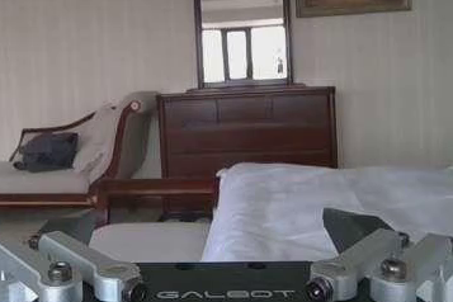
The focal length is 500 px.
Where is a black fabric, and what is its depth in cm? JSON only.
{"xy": [50, 151], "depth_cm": 337.5}
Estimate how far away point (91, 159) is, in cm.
327.9
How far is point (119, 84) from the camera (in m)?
3.846
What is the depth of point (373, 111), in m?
3.595
